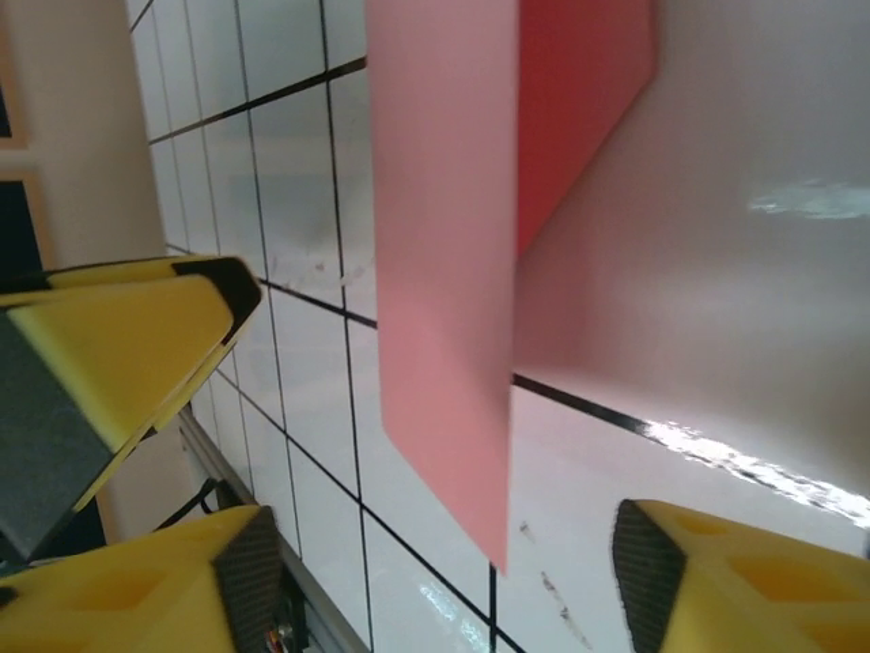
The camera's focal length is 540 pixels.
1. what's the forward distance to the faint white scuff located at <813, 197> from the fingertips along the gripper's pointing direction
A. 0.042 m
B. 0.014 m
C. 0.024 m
C
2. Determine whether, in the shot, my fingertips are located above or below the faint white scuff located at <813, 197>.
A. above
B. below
B
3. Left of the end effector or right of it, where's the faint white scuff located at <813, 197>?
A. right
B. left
A
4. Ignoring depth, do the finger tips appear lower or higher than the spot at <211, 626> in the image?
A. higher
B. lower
A
